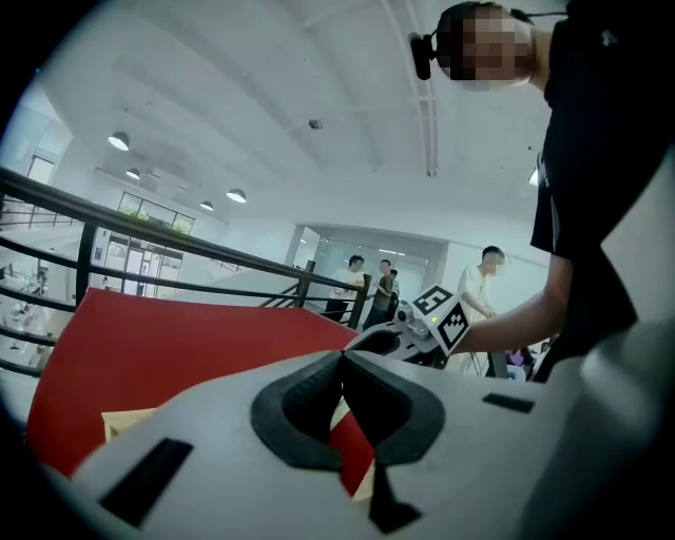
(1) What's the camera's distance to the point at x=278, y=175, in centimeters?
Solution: Its depth is about 418.4 centimeters.
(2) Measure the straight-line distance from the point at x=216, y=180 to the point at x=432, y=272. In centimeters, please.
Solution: That's roughly 758.9 centimeters.
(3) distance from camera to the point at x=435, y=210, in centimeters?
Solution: Its depth is about 251.9 centimeters.
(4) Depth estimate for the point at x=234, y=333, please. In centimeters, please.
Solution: I'd estimate 50.1 centimeters.
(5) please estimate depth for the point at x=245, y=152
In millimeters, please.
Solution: 3261 millimeters.
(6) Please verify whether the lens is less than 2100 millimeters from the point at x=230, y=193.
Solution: no
